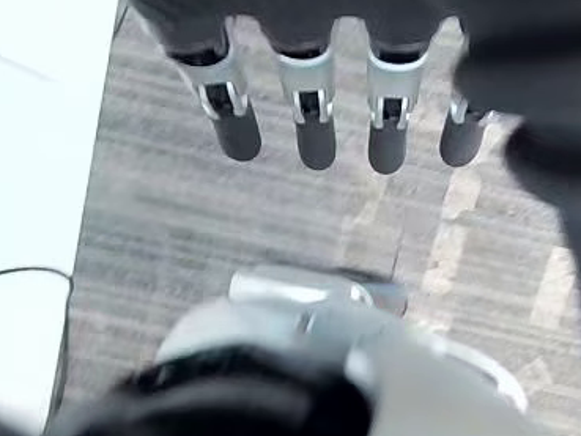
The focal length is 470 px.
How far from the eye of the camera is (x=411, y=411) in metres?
0.111

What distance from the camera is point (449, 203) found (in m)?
0.647

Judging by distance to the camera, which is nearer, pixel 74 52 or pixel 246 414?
pixel 246 414

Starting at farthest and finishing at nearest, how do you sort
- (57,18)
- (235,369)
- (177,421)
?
1. (57,18)
2. (235,369)
3. (177,421)

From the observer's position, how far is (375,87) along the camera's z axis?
14.5cm

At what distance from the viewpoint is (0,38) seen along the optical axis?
1.451ft

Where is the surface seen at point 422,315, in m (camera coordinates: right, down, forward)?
(0.192, 0.142, 0.670)

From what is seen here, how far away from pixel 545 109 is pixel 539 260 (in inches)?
26.49

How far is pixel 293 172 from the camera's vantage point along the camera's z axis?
26.82 inches

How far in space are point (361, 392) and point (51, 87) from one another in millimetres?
502

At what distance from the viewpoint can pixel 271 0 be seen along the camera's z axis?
81mm

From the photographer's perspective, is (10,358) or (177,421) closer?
(177,421)

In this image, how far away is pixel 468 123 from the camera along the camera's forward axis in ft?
0.457

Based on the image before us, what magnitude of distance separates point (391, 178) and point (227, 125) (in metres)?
0.523

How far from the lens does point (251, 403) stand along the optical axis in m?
0.124

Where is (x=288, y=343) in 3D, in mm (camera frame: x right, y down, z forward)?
(0, 41, 159)

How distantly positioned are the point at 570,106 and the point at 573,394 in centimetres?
76.3

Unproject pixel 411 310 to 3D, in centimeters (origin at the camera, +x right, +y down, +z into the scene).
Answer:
(17.6, 13.5, 67.3)

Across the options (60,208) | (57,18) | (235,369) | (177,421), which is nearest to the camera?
(177,421)

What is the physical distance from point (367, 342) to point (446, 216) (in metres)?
0.542

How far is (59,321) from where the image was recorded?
70.5 centimetres

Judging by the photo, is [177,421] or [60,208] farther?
[60,208]

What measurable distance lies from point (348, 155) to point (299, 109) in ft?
1.656
